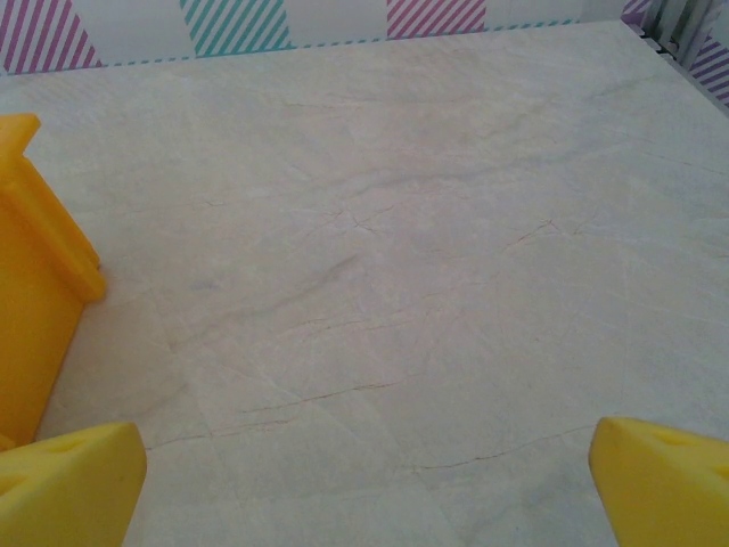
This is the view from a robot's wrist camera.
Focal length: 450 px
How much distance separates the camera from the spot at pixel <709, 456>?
About 71 mm.
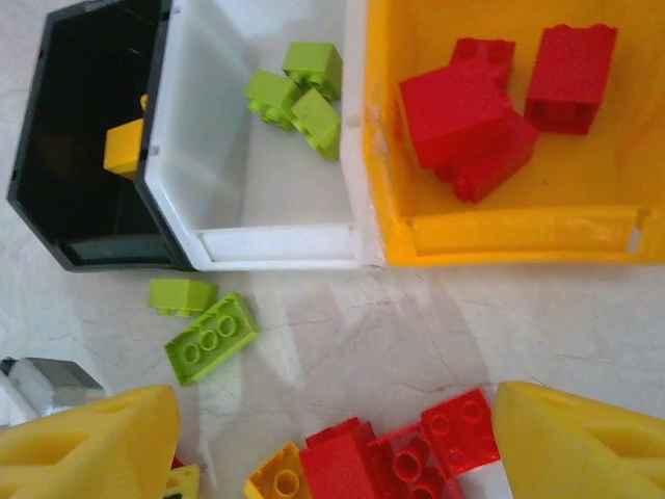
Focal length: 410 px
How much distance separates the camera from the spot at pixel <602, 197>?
About 203 mm.
